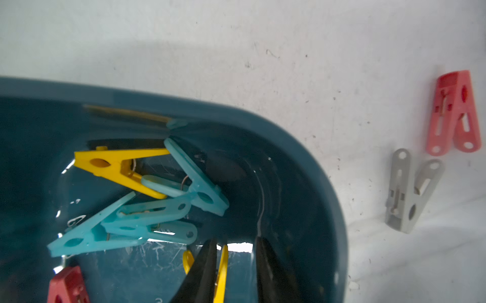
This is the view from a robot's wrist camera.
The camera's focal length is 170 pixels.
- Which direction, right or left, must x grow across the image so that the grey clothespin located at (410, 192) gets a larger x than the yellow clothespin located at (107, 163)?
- right
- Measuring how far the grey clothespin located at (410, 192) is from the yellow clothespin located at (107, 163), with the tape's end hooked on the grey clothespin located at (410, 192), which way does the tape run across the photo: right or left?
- left
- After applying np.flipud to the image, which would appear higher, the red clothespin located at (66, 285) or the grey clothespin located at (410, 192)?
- the red clothespin
